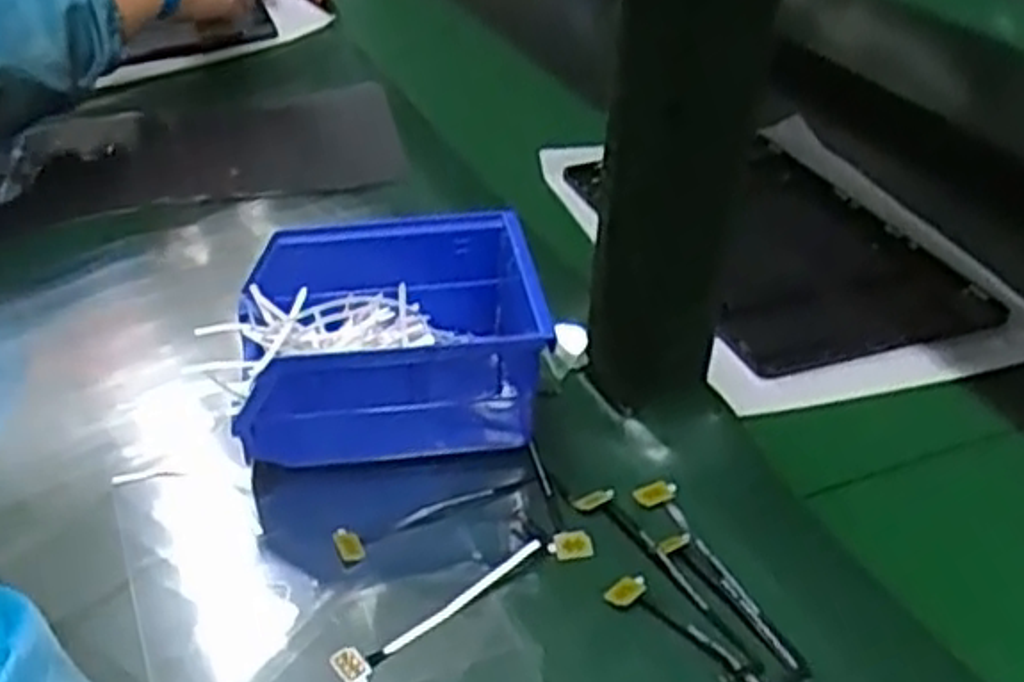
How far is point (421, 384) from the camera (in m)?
0.453
